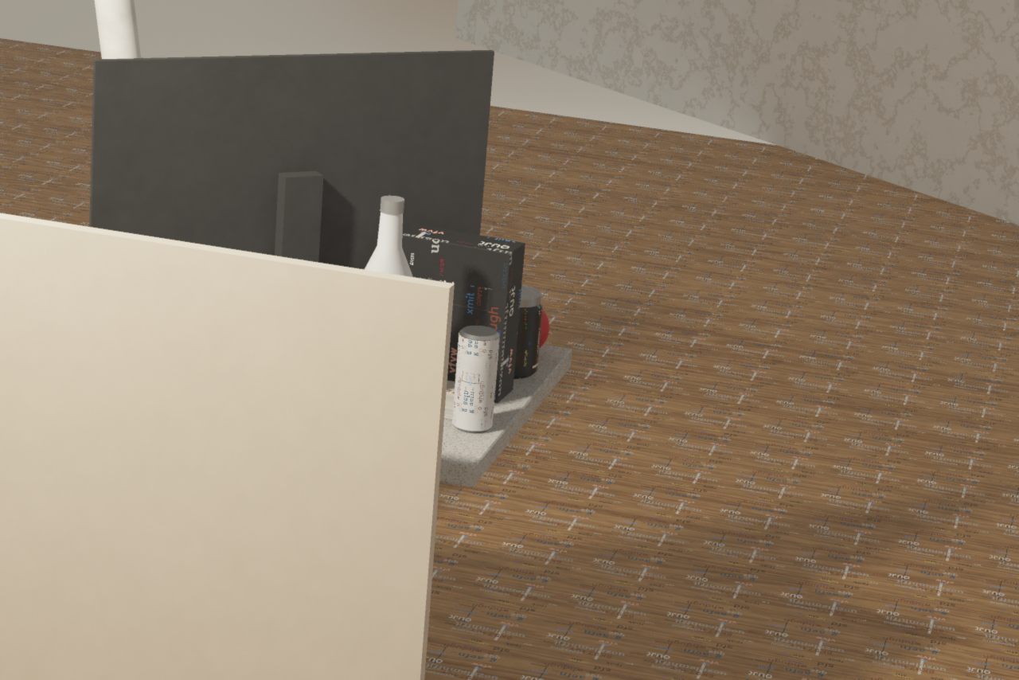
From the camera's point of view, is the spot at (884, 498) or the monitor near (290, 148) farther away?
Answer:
Probably the spot at (884, 498).
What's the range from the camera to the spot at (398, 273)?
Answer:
The camera is 307 centimeters from the spot at (398, 273).
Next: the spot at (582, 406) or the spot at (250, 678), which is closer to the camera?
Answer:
The spot at (250, 678), by the look of it.
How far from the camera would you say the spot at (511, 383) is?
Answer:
Somewhere near 329 centimeters.
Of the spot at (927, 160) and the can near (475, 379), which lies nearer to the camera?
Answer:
The nearer one is the can near (475, 379).
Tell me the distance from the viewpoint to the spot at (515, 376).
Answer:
Roughly 335 centimeters.
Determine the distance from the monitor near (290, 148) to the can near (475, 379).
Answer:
42 centimeters
